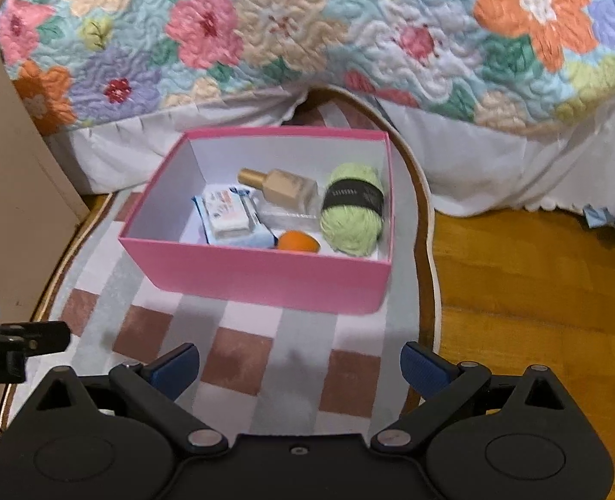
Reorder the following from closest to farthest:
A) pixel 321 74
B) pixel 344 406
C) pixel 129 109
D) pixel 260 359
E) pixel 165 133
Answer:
pixel 344 406, pixel 260 359, pixel 321 74, pixel 129 109, pixel 165 133

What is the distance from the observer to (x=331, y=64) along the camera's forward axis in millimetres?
355

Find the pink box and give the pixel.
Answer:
(268, 277)

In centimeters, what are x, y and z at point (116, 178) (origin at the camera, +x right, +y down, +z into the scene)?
(-34.2, -13.6, 49.3)

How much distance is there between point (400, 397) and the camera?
294 millimetres

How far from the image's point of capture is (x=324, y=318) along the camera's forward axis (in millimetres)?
352

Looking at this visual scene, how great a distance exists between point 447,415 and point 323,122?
1.692ft

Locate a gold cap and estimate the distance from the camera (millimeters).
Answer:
(251, 178), 410 millimeters

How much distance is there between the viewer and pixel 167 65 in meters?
0.414

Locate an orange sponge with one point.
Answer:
(298, 242)

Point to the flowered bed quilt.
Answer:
(302, 41)

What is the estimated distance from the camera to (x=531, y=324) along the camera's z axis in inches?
13.11

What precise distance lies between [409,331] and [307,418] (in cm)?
14.7

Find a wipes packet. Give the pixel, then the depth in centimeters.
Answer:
(227, 217), 34.9 centimeters

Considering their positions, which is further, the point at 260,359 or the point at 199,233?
the point at 199,233

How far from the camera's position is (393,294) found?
0.366 meters

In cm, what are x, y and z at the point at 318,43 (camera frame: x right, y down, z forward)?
(1.5, -24.9, 32.7)

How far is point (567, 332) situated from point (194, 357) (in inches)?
17.86

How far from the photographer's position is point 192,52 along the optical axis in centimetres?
40.8

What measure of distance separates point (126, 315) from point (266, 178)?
255 millimetres

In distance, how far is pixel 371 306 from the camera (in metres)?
0.327

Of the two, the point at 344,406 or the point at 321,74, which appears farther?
the point at 321,74
